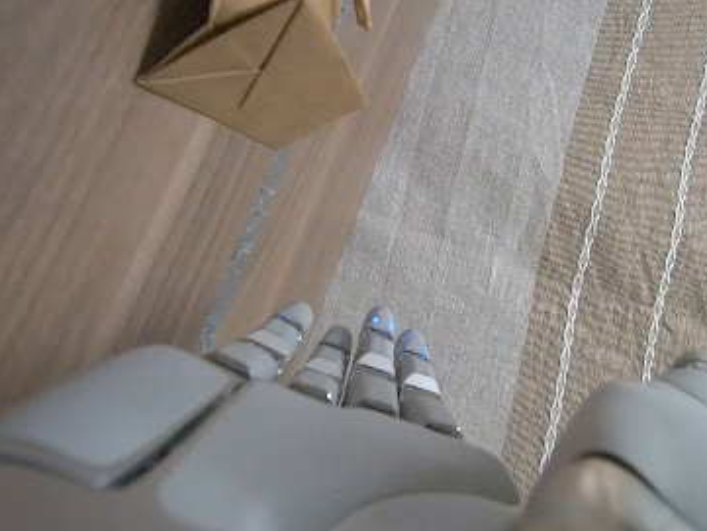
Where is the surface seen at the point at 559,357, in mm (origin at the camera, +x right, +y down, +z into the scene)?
(253, 104, 489)

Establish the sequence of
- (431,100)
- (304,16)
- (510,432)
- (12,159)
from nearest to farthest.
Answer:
(12,159) → (304,16) → (510,432) → (431,100)

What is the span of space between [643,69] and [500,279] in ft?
1.12

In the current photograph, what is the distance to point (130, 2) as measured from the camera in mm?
149

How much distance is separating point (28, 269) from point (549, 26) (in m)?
0.64

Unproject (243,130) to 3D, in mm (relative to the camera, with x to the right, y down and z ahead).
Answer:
(-49, -58, 229)

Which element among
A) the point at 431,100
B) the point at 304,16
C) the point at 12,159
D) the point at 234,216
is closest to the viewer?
the point at 12,159

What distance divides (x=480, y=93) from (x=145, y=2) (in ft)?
1.61

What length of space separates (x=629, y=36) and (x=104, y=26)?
0.66 metres

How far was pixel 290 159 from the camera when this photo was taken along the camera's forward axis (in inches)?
11.94

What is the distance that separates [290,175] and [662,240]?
1.549 feet

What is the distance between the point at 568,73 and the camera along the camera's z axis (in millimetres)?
560

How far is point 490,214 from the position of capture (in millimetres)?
535

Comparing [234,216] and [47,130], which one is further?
[234,216]

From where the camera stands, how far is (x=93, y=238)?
6.51 inches

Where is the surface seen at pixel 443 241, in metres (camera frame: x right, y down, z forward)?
(0.115, -0.026, 0.535)

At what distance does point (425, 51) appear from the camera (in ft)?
1.92

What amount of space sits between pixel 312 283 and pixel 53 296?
294 mm

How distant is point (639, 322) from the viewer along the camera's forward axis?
487 mm

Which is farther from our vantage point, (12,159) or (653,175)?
(653,175)

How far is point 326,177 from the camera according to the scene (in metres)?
0.39

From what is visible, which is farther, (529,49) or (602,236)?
(529,49)

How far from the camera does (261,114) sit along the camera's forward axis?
8.71 inches
